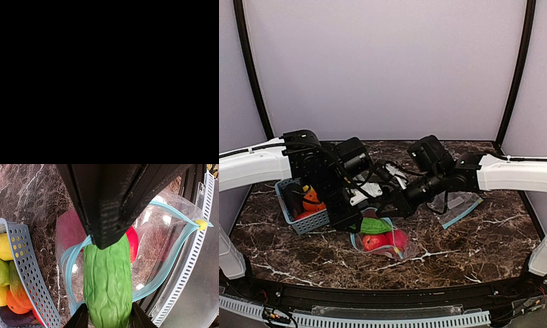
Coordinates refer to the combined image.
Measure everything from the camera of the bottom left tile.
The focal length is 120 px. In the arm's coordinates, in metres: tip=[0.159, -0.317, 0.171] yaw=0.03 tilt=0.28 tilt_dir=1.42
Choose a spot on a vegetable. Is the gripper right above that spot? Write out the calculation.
Vegetable: pixel (108, 283)
Where the gripper would land: (109, 308)
Gap right in the picture ≈ -0.001 m
Gap up in the picture ≈ 0.033 m
Picture right, in the arm's axes = (cos(yaw), sin(yaw)) = (cos(0.03), sin(0.03)) = (1.000, 0.030)
Picture up, in the arm's axes = (-sin(yaw), cos(yaw)) = (-0.030, 1.000)
Move = gap right · picture right + gap up · picture up = -0.001 · (1.000, 0.030) + 0.033 · (-0.030, 1.000) = (-0.002, 0.033) m
New position = tip + move = (0.159, -0.317) + (-0.002, 0.033) = (0.157, -0.284) m
Distance to move = √((-0.002)² + 0.033²) = 0.033 m
Lined up (within 0.02 m)? 0.033 ≥ 0.02, so no
